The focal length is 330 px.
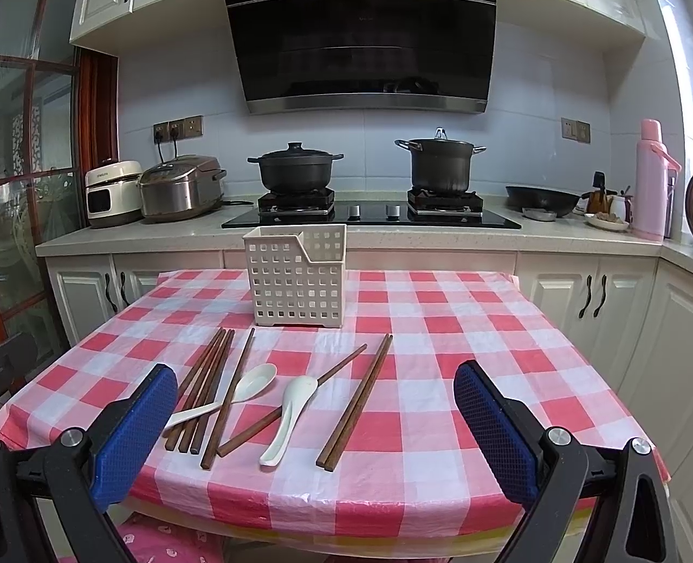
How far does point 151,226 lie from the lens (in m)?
0.953

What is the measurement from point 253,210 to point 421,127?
72.7 cm

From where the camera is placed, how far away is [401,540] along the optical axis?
9.30 inches

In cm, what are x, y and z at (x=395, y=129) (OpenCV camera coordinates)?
(20.1, -59.4, 121.2)

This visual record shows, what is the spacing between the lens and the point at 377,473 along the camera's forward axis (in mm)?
261

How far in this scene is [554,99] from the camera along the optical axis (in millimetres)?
1103

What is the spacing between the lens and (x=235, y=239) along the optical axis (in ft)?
2.529

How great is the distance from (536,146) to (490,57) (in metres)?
0.461

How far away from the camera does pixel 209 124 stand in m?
1.220

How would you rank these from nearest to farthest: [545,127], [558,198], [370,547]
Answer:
[370,547] < [558,198] < [545,127]

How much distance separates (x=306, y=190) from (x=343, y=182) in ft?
1.187

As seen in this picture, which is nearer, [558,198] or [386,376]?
[386,376]

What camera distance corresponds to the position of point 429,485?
244mm

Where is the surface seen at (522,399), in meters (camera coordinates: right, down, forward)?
(0.208, 0.137, 0.337)

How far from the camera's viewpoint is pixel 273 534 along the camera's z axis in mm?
244

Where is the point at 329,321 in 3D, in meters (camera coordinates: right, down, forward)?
(-0.026, 0.062, 0.516)

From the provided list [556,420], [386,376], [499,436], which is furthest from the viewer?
[386,376]

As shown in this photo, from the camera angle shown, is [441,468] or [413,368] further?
[413,368]

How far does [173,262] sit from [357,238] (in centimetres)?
49.6

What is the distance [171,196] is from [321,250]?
69.7 cm

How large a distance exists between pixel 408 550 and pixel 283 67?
50.49 inches

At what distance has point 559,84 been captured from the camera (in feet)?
3.519

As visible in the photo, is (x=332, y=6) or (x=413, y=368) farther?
(x=332, y=6)
